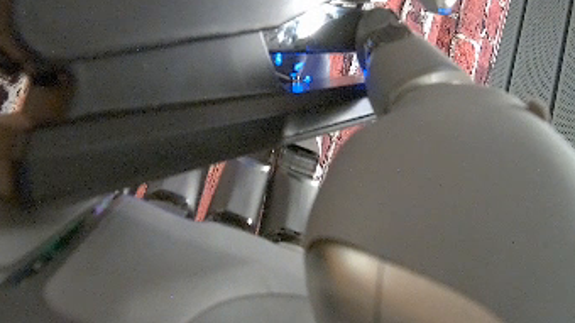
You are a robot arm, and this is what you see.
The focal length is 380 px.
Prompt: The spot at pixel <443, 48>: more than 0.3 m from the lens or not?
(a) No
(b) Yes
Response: (b)

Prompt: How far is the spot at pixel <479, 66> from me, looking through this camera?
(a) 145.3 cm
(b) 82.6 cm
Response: (b)

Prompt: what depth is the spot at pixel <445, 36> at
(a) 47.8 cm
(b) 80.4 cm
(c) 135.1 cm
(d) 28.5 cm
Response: (b)

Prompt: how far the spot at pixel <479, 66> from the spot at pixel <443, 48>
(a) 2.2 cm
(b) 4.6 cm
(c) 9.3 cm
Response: (c)

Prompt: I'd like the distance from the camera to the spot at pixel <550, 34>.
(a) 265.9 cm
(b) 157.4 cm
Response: (b)

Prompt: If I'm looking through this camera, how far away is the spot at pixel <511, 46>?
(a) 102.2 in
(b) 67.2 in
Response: (b)

